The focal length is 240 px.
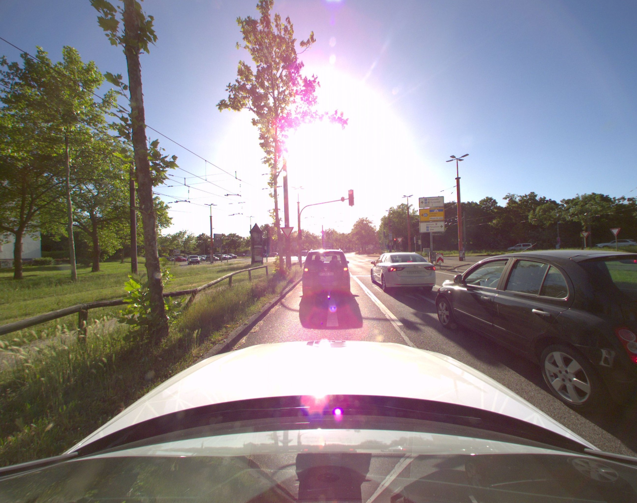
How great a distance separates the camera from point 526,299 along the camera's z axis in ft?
9.31

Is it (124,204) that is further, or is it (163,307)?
(124,204)

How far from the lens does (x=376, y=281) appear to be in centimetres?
1169

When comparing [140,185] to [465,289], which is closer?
[140,185]

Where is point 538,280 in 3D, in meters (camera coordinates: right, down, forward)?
(2.86, 0.40, 3.17)

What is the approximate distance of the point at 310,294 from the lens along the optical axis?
28.3 feet

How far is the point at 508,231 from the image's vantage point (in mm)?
61733

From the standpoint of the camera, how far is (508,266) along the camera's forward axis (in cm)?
325

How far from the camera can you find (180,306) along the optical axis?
3904 mm

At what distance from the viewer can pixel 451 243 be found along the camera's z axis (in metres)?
65.0

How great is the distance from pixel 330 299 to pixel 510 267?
5.17 metres

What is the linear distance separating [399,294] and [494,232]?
70773 millimetres

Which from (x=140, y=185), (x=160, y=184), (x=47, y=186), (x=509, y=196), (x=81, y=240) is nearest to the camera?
(x=140, y=185)

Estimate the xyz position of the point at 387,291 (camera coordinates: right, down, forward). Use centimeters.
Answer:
(239, 153, 883)

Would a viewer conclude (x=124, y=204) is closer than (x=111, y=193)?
No

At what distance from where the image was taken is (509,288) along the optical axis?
337 cm

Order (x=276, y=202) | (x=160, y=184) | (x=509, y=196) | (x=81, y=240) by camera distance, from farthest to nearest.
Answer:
(x=509, y=196) → (x=81, y=240) → (x=276, y=202) → (x=160, y=184)

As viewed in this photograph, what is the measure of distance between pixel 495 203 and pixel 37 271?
293 feet

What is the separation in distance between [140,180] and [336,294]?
6391mm

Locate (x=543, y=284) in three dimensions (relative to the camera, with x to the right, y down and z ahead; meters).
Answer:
(2.82, 0.44, 3.05)

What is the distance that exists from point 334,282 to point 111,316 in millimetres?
5989

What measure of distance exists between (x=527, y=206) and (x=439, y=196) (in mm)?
54657

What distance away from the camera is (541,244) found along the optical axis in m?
55.4
